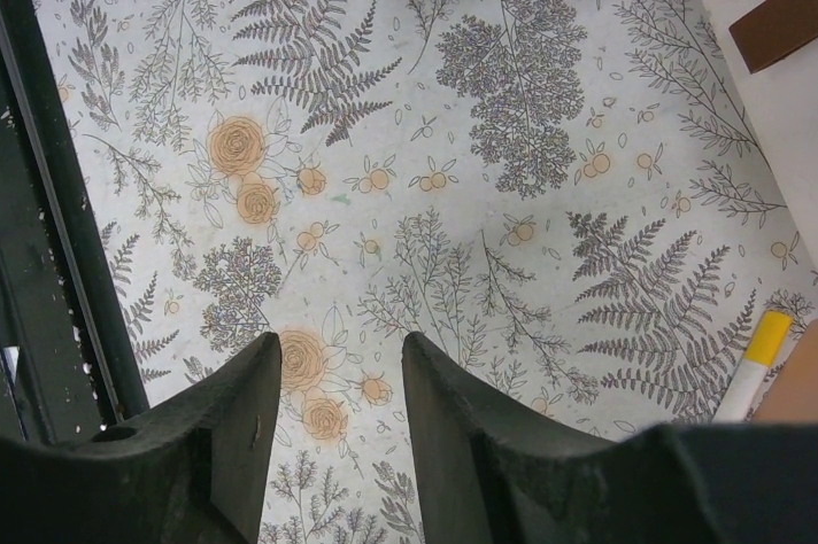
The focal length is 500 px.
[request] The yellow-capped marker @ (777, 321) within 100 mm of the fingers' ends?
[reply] no
